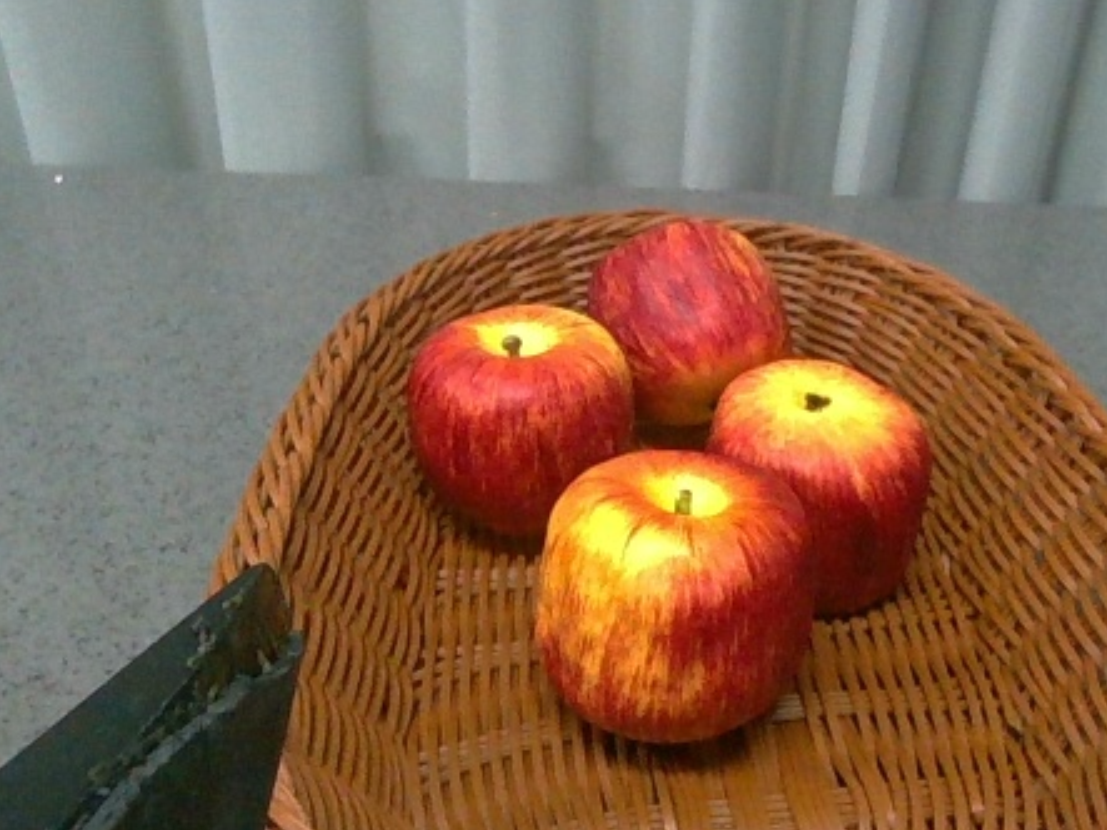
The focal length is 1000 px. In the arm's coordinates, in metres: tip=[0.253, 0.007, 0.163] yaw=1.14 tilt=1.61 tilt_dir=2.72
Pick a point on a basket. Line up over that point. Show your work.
Basket: pixel (938, 793)
Spot straight below the gripper: below the image
Gap right in the image ≈ 0.078 m
Gap up in the image ≈ 0.086 m
Image right, in the arm's axes = (cos(yaw), sin(yaw)) = (cos(1.14), sin(1.14)) = (0.418, 0.909)
Image up, in the arm's axes = (-sin(yaw), cos(yaw)) = (-0.909, 0.418)
Move = gap right × image right + gap up × image up = 0.078 × (0.418, 0.909) + 0.086 × (-0.909, 0.418) = (-0.046, 0.107) m
Target = tip + move = (0.253, 0.007) + (-0.046, 0.107) = (0.207, 0.114) m
Distance to move = √((-0.046)² + 0.107²) = 0.116 m
Lined up before the move (within 0.02 m)? 0.116 ≥ 0.02, so no
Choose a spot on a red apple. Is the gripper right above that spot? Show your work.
Red apple: pixel (523, 386)
Spot straight below the gripper: below the image
Gap right in the image ≈ -0.028 m
Gap up in the image ≈ 0.176 m
Image right, in the arm's axes = (cos(yaw), sin(yaw)) = (cos(1.14), sin(1.14)) = (0.418, 0.909)
Image up, in the arm's axes = (-sin(yaw), cos(yaw)) = (-0.909, 0.418)
Move = gap right × image right + gap up × image up = -0.028 × (0.418, 0.909) + 0.176 × (-0.909, 0.418) = (-0.172, 0.048) m
Target = tip + move = (0.253, 0.007) + (-0.172, 0.048) = (0.081, 0.055) m
Distance to move = √((-0.172)² + 0.048²) = 0.179 m
Lined up (within 0.02 m)? 0.179 ≥ 0.02, so no
